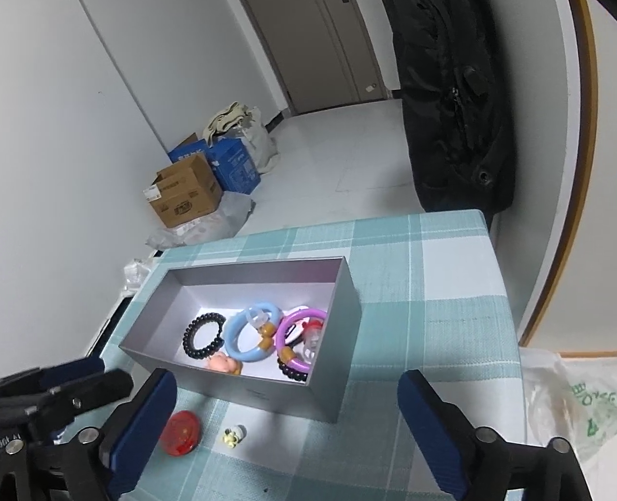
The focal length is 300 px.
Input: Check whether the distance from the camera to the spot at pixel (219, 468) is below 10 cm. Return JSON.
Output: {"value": false}
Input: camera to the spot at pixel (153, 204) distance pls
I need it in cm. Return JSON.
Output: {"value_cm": 113.0}
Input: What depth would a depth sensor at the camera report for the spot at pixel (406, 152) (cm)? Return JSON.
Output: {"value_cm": 135.0}
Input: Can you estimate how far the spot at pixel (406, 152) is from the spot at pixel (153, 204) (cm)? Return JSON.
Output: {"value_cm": 117.7}
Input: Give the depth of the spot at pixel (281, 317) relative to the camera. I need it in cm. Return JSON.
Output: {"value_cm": 24.6}
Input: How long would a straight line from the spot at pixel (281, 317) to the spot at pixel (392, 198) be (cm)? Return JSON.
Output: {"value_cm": 95.7}
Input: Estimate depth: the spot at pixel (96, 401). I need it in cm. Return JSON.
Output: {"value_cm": 11.2}
